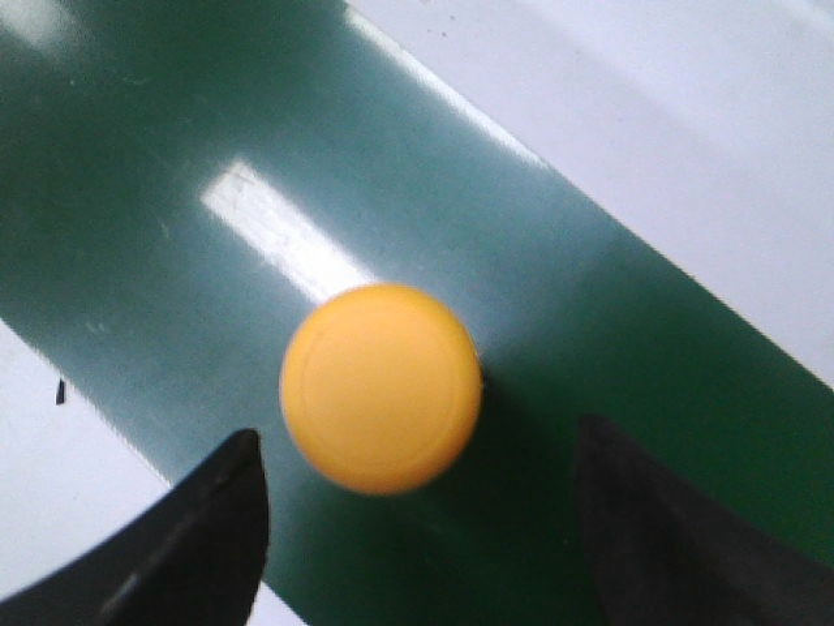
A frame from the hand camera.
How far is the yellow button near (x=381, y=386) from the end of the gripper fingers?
Approx. 2 centimetres.
